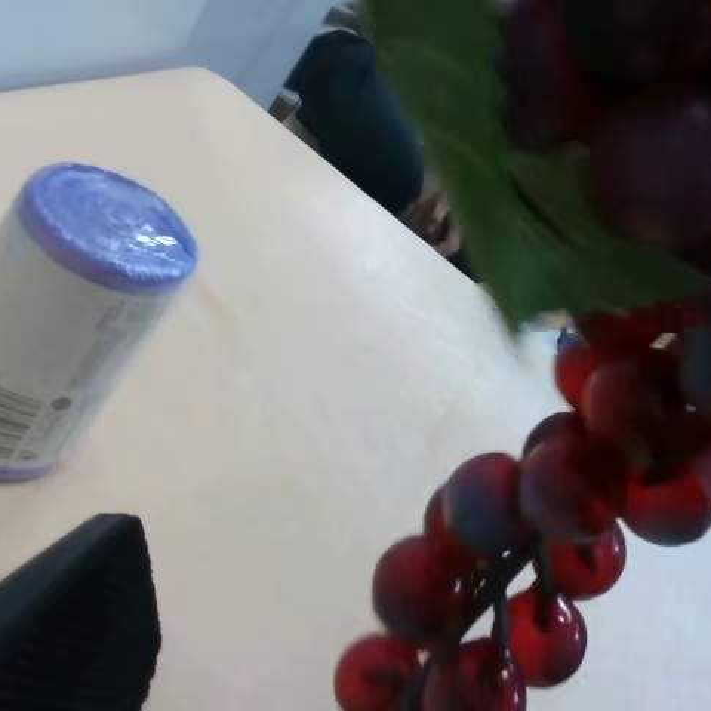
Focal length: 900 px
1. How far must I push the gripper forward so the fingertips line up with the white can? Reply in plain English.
It's 0.186 meters.
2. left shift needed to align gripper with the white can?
yes
